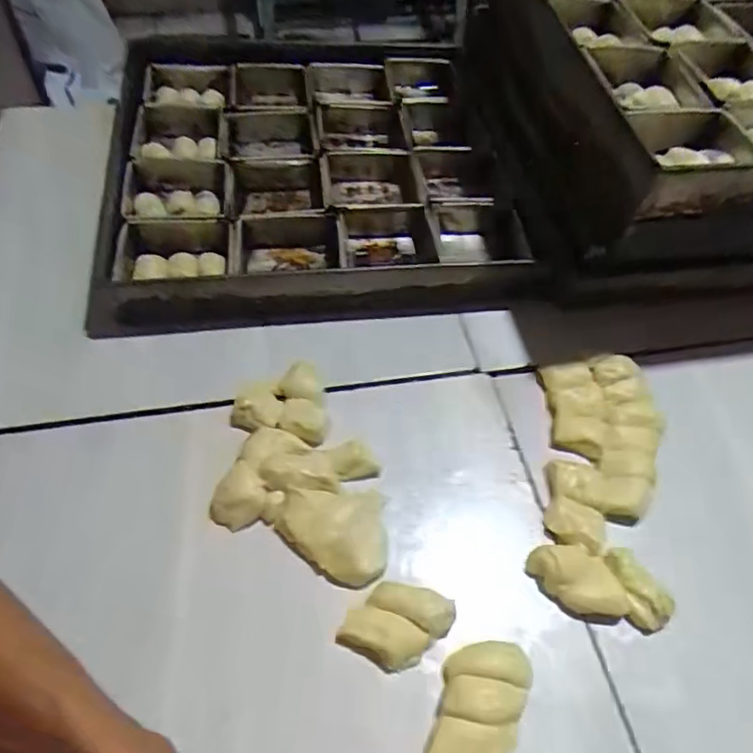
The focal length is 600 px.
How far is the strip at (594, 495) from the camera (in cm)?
51.6
